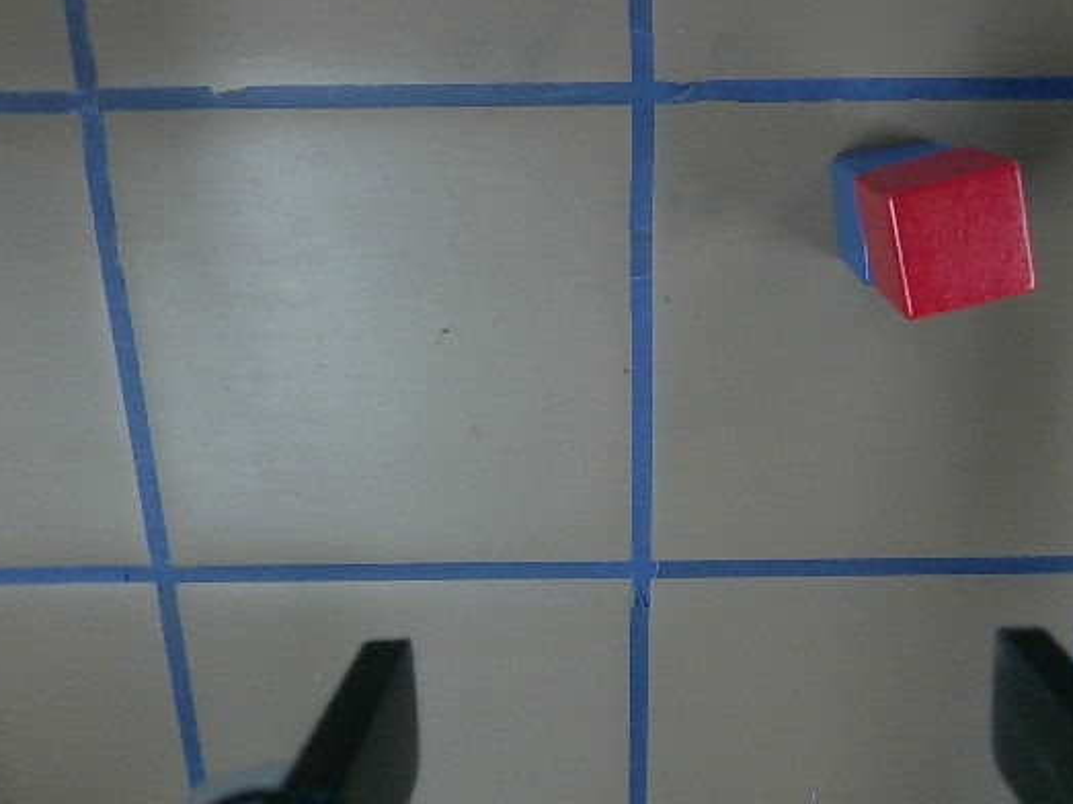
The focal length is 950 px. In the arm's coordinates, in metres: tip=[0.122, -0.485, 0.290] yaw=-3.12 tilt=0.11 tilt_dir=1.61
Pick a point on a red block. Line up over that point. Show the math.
Red block: at (944, 224)
Going straight down, the gripper lands at: (652, 296)
Gap right in the image ≈ 0.103 m
Gap up in the image ≈ 0.044 m
Image right, in the arm's axes = (cos(yaw), sin(yaw)) = (cos(-3.12), sin(-3.12)) = (-1.000, -0.022)
Image up, in the arm's axes = (-sin(yaw), cos(yaw)) = (0.022, -1.000)
Move = gap right × image right + gap up × image up = 0.103 × (-1.000, -0.022) + 0.044 × (0.022, -1.000) = (-0.102, -0.046) m
Target = tip + move = (0.122, -0.485) + (-0.102, -0.046) = (0.020, -0.531) m
Length of the move = √((-0.102)² + (-0.046)²) = 0.112 m
Lined up to begin with (within 0.02 m)? 0.112 ≥ 0.02, so no
